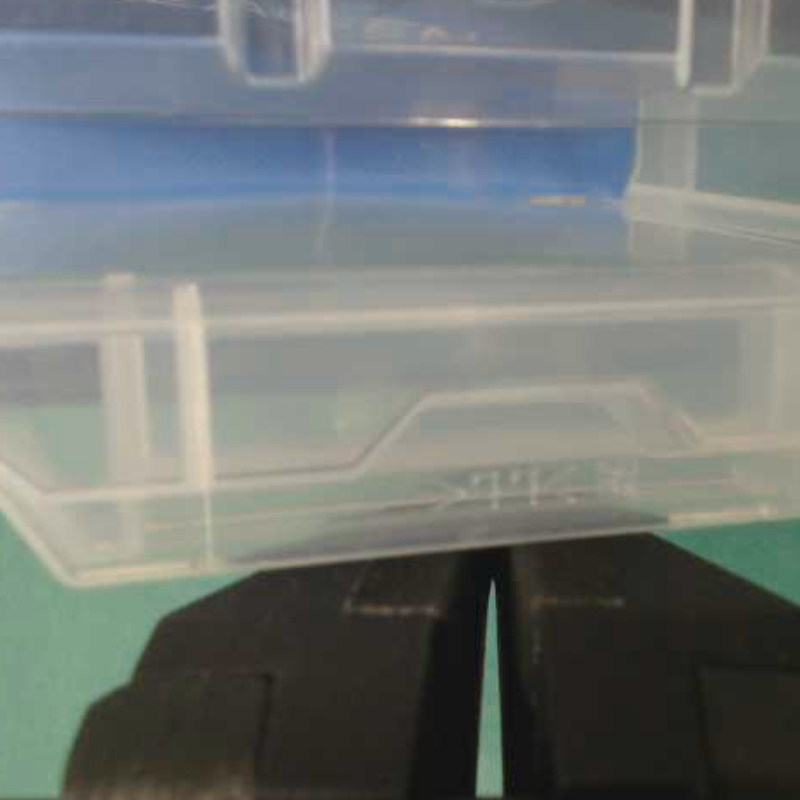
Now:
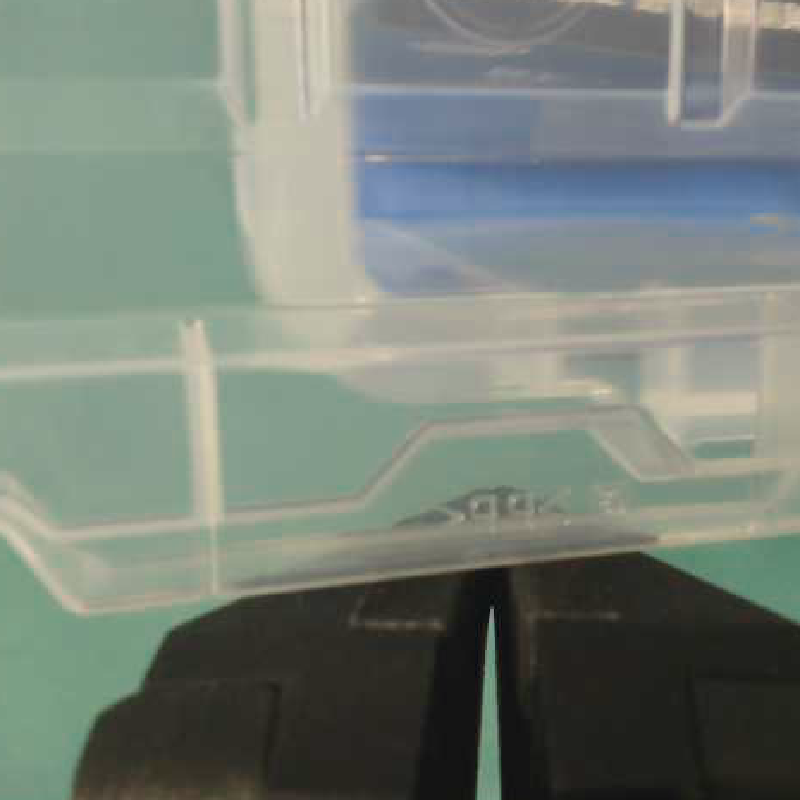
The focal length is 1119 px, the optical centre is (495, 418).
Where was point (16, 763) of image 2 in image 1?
out of view
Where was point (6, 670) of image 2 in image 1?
out of view
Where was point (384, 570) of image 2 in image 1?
moved
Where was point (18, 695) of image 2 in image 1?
out of view
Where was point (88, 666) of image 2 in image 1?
out of view
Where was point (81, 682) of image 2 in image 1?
out of view
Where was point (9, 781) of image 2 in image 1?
out of view
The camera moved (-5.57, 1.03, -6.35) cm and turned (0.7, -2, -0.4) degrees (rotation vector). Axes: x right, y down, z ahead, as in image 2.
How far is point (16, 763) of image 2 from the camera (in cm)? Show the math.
Same point in image 1: out of view, so can't triangulate
Depth by eye: about 32.7 cm
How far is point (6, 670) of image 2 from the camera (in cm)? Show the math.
Same point in image 1: out of view, so can't triangulate
Depth by eye: about 32.2 cm
